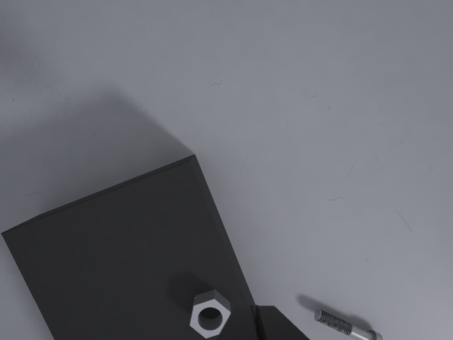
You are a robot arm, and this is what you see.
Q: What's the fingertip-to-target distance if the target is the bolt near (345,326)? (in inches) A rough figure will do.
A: 5 in from the fingertips.
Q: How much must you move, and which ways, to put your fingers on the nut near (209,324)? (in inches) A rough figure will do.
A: Move the gripper 1 in to the left, 1 in down and 2 in forward.
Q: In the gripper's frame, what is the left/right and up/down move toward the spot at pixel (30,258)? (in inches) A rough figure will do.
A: 4 in to the left and 0 in up.
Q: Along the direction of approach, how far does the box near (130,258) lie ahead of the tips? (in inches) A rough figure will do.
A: The box near (130,258): 2 in.
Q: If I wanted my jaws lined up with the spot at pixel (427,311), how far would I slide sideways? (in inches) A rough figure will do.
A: 5 in to the right.
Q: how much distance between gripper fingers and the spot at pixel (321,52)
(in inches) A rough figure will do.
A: The spot at pixel (321,52) is 6 in away.
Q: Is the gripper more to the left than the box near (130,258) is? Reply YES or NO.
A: NO
